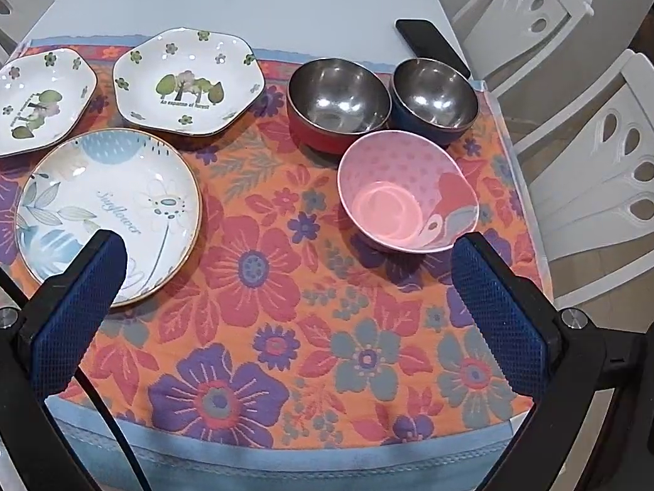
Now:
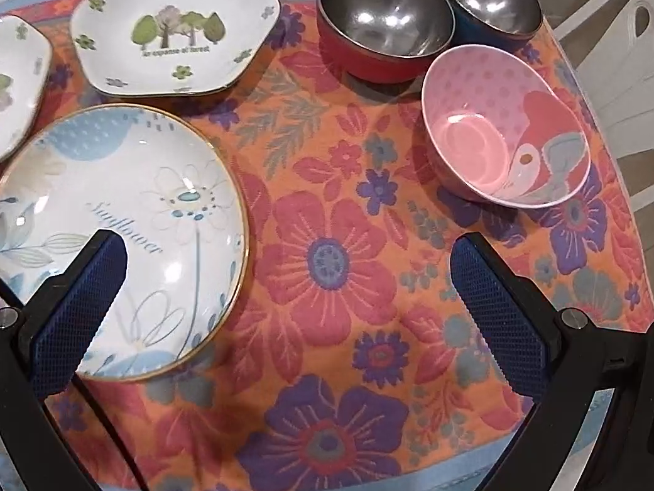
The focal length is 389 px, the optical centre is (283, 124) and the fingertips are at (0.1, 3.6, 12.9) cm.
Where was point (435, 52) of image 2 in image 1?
[364, 133]
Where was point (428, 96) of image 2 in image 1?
[349, 164]
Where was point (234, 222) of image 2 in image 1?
[191, 222]
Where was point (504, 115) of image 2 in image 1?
[423, 190]
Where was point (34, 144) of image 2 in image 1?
[70, 143]
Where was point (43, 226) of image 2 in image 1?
[62, 199]
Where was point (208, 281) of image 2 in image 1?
[165, 258]
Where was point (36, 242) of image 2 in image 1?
[54, 209]
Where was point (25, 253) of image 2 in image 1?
[44, 213]
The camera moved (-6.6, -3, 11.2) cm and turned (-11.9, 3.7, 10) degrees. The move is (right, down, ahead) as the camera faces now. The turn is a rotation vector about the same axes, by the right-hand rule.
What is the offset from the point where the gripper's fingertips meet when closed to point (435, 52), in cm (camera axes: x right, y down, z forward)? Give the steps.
Same point in image 1: (364, 133)
Lens distortion: too large to triangulate
Depth ≈ 27.7 cm
Right of the camera ≈ 11.6 cm
Down from the camera ≈ -5.5 cm
From the fingertips = (right, down, depth) - fingertips = (11.6, -5.5, 27.7) - (0.1, 3.6, 12.9) = (11.5, -9.1, 14.8) cm
Between the fingers? no
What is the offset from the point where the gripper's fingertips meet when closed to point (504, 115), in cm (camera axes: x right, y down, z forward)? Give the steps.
Same point in image 1: (423, 190)
Lens distortion: too large to triangulate
Depth ≈ 30.3 cm
Right of the camera ≈ 19.5 cm
Down from the camera ≈ -0.8 cm
From the fingertips = (right, down, depth) - fingertips = (19.5, -0.8, 30.3) - (0.1, 3.6, 12.9) = (19.4, -4.4, 17.4) cm
Between the fingers? no
